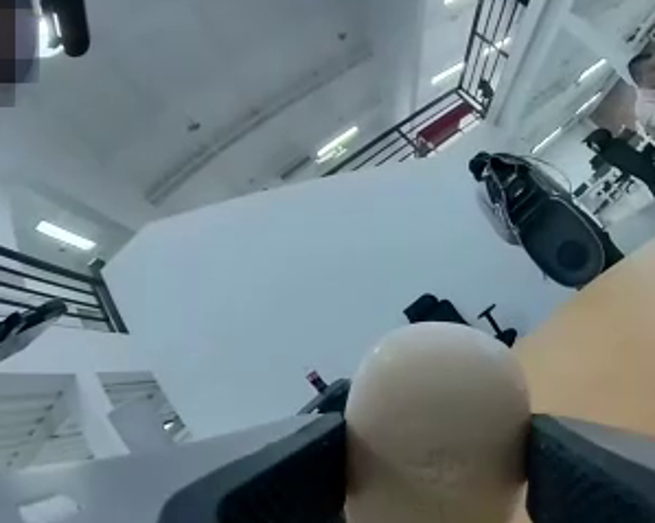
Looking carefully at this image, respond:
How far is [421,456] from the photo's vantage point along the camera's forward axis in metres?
0.080

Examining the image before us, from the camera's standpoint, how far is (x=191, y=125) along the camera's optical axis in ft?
16.402

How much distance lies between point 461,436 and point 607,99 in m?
7.036

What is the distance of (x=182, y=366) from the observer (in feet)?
9.216

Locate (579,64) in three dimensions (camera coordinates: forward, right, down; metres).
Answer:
(3.466, 3.502, -3.050)

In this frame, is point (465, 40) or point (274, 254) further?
point (465, 40)

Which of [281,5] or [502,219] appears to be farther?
[281,5]

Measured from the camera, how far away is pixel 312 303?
280.1 cm

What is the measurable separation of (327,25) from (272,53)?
0.951 m

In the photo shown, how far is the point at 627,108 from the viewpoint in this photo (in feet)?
12.980

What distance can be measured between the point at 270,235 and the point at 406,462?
3048 millimetres

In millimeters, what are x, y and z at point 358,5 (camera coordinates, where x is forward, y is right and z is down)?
(4488, 218, -4003)

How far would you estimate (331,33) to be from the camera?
477.9 cm

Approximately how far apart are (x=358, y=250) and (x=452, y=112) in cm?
320.4

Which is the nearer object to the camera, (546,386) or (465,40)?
(546,386)

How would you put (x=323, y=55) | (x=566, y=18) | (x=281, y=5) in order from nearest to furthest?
(x=566, y=18) → (x=281, y=5) → (x=323, y=55)

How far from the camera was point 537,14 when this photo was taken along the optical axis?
2432 millimetres

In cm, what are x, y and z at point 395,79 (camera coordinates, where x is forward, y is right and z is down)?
(590.8, 114.5, -356.7)

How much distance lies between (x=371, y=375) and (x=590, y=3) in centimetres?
436.9

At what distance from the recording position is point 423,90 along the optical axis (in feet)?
20.503

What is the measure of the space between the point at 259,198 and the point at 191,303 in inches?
44.08

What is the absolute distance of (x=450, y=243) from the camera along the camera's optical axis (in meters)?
2.815

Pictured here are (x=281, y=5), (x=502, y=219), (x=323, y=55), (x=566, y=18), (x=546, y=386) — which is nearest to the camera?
(x=546, y=386)
